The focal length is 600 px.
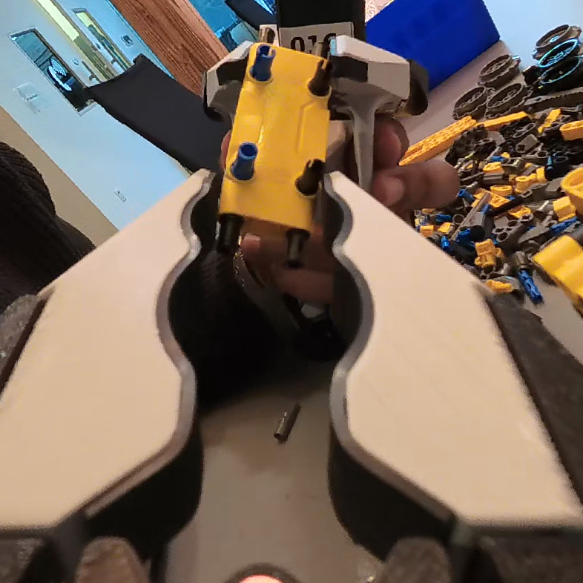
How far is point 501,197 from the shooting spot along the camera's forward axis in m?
0.363

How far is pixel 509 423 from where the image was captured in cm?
7.7

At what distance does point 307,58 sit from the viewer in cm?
15.7

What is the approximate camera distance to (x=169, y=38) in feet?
6.583

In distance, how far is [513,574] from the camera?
0.207ft

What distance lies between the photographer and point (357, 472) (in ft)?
0.244

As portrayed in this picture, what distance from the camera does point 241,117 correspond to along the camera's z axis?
146mm

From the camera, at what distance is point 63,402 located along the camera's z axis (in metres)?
0.078

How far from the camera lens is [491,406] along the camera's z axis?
7.9 cm
